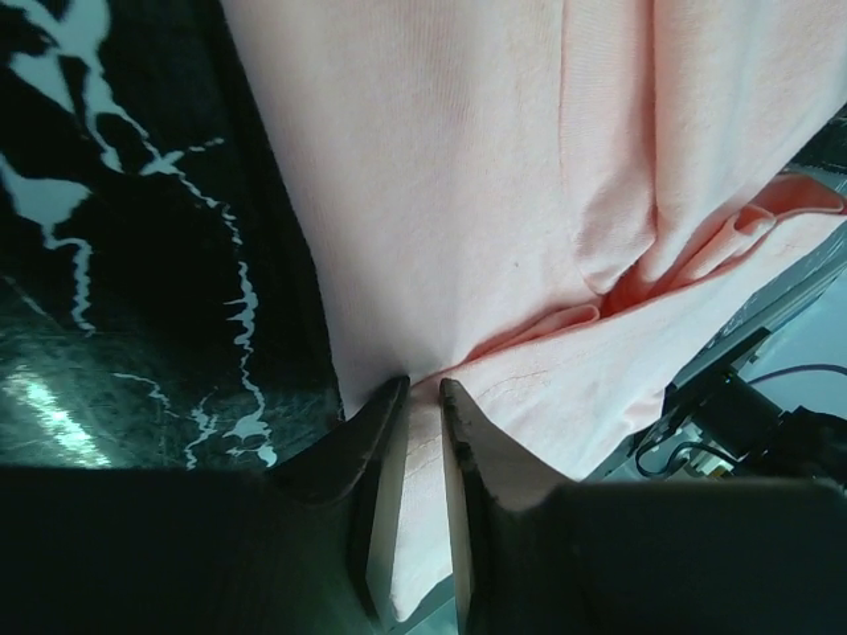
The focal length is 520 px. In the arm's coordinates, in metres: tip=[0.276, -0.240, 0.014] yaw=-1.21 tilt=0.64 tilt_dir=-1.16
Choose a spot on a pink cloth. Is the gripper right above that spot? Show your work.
Pink cloth: pixel (524, 179)
Where the gripper would land: (418, 389)
Error right in the image ~ 0.026 m
Error up in the image ~ 0.061 m
Image right, in the arm's axes = (cos(yaw), sin(yaw)) = (cos(-1.21), sin(-1.21)) = (0.353, -0.936)
Image up, in the arm's axes = (-sin(yaw), cos(yaw)) = (0.936, 0.353)
Move = error right * image right + error up * image up = 0.026 * (0.353, -0.936) + 0.061 * (0.936, 0.353) = (0.066, -0.003) m
New position = tip + move = (0.276, -0.240) + (0.066, -0.003) = (0.342, -0.243) m
Length of the move = sqrt(0.066**2 + (-0.003)**2) = 0.066 m
Lined up (within 0.02 m)? 0.066 >= 0.02, so no
